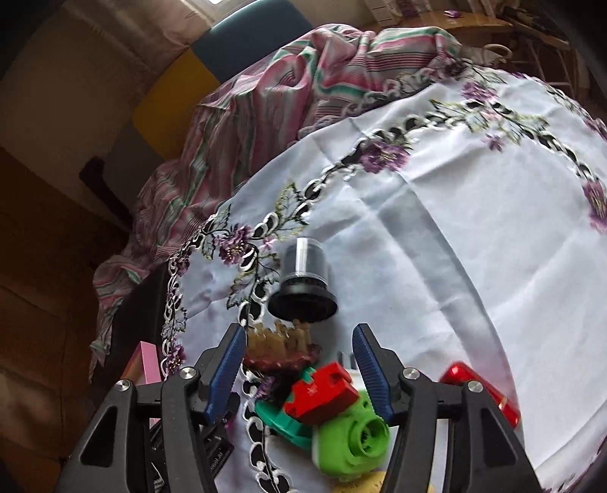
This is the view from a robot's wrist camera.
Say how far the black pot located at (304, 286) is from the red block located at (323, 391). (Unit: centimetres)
8.0 centimetres
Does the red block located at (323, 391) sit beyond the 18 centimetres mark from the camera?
no
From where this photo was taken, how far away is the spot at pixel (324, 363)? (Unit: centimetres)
It's 18.6 centimetres away.
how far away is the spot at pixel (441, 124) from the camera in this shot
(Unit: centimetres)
I'd say 20.9 centimetres.
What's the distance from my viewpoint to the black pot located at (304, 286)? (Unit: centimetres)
17.7 centimetres or so.
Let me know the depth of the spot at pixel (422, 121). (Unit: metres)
About 0.225 metres.
